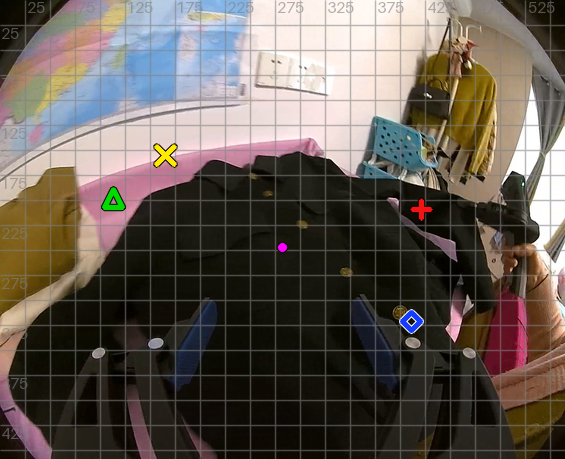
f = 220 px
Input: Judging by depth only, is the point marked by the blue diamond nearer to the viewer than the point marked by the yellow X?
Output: Yes
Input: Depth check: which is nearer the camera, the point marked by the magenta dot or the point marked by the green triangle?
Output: The point marked by the magenta dot
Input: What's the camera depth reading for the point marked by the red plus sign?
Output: 12.9 inches
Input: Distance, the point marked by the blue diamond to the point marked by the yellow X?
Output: 17.7 inches
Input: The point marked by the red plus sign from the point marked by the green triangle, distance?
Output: 21.8 inches
